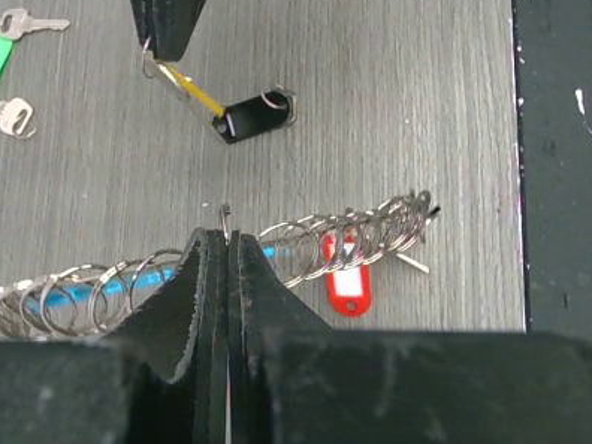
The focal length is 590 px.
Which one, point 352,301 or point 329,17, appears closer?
point 352,301

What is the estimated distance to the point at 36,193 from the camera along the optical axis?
358 millimetres

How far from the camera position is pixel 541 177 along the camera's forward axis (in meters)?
0.320

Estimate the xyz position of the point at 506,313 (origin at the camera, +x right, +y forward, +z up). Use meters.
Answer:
(0.106, 0.313, -0.045)

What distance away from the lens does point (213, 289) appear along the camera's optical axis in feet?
0.335

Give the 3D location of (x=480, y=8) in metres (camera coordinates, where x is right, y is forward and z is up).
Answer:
(0.106, 0.337, 0.123)

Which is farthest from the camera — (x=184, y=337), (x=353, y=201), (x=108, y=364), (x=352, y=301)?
(x=353, y=201)

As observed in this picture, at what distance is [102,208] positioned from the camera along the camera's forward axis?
35.1cm

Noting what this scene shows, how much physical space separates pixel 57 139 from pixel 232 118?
117 mm

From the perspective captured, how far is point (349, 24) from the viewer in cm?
34.6

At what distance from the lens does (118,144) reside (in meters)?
0.355

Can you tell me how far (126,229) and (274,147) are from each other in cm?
10.1

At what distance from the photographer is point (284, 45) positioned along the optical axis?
13.78 inches

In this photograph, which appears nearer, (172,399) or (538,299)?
(172,399)

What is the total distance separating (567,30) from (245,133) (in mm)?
187

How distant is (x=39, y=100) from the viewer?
1.206 ft

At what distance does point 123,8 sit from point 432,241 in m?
0.244

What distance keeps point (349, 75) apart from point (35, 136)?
204 millimetres

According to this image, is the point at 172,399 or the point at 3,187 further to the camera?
the point at 3,187

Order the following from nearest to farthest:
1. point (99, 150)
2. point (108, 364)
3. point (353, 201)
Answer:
point (108, 364)
point (353, 201)
point (99, 150)

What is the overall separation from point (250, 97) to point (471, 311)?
171mm

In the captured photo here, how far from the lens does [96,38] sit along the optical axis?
36.8 centimetres

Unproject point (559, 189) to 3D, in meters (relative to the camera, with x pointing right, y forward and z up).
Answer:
(0.136, 0.318, 0.018)
